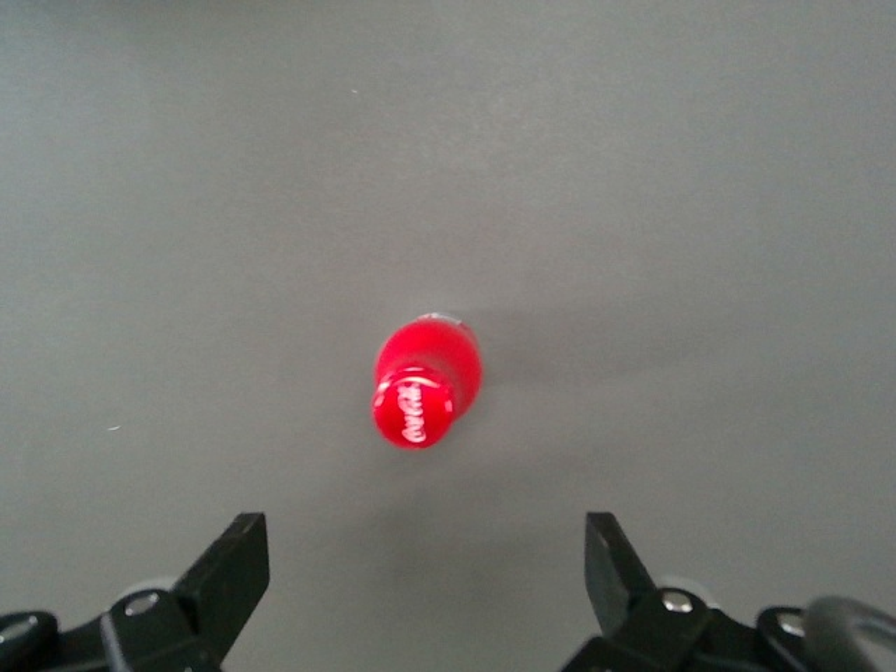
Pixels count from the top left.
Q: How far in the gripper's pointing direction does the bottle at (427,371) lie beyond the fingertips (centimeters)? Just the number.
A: 3.3
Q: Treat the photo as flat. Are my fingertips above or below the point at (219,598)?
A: Above
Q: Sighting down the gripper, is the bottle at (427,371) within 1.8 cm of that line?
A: No
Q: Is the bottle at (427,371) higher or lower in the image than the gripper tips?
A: Higher
